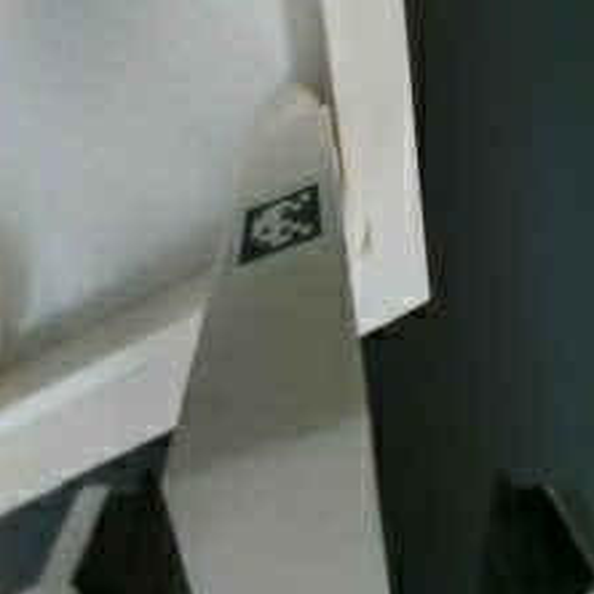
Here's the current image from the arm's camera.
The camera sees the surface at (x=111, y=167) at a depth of 18.9 cm.
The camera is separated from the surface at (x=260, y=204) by 11.8 cm.
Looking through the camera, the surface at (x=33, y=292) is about 20.1 cm away.
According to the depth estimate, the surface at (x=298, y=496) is 6.8 cm from the camera.
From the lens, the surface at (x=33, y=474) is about 19.5 cm away.
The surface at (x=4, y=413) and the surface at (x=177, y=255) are 8.3 cm apart.
